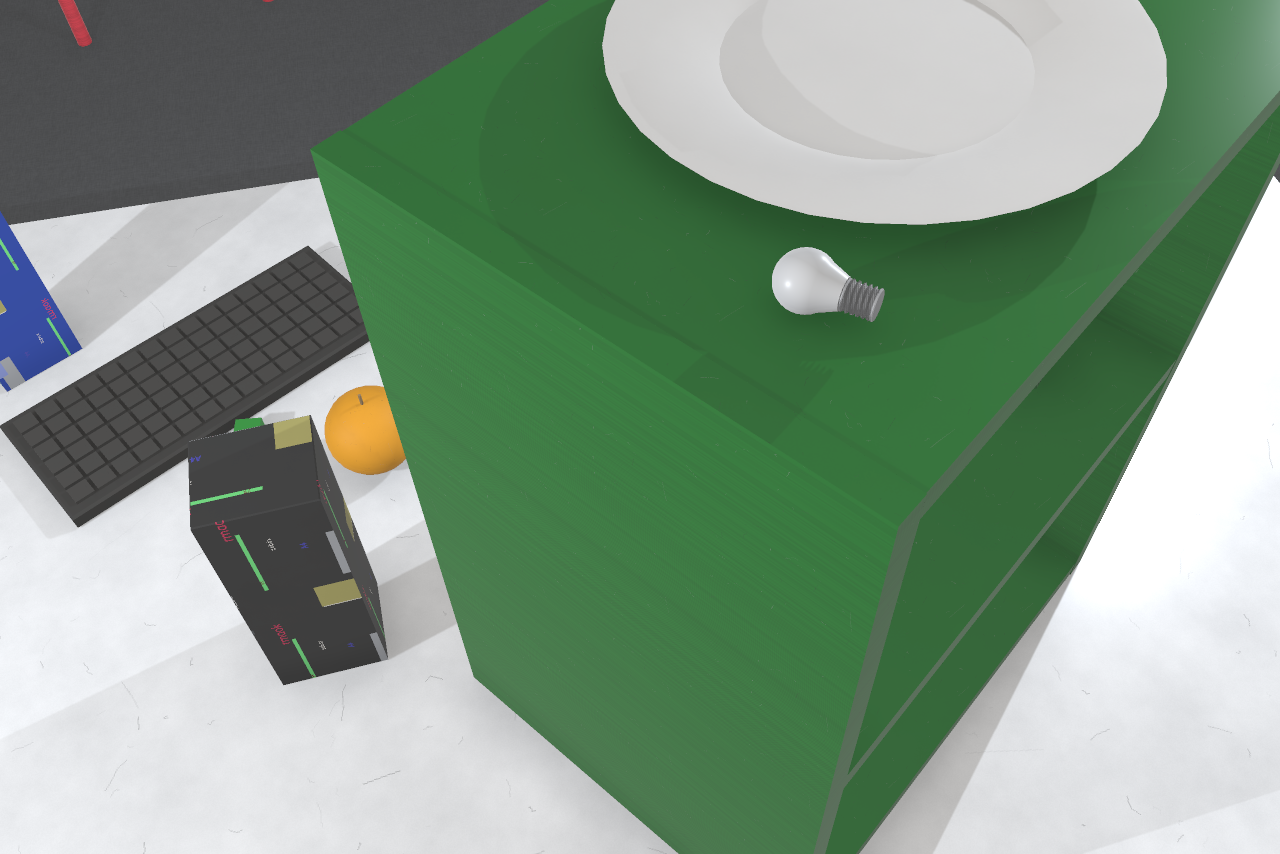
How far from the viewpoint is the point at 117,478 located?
92.2cm

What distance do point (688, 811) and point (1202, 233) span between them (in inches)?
16.53

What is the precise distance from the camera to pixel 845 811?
0.742m

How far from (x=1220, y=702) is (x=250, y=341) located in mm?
801

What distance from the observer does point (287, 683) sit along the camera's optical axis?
822mm

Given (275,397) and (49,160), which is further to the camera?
(49,160)

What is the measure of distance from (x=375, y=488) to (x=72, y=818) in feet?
1.008

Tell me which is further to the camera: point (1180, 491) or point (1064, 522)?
point (1180, 491)

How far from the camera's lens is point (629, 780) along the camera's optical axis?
715mm

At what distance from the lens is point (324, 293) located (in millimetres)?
1043

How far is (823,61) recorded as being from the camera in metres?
0.482

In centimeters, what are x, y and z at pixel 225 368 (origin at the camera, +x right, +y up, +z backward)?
(-34.8, 4.9, -98.7)

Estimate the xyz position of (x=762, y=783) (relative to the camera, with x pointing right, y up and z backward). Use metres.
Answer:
(0.058, -0.170, -0.560)

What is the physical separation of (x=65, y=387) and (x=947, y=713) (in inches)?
29.44

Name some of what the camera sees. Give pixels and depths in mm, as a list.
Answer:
- keyboard (188,384): 977 mm
- bulb (822,286): 384 mm

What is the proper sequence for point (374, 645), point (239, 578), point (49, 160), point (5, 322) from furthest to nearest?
point (49, 160) > point (5, 322) > point (374, 645) > point (239, 578)

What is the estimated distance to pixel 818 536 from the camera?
38.1cm

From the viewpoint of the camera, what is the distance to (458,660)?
0.832 metres
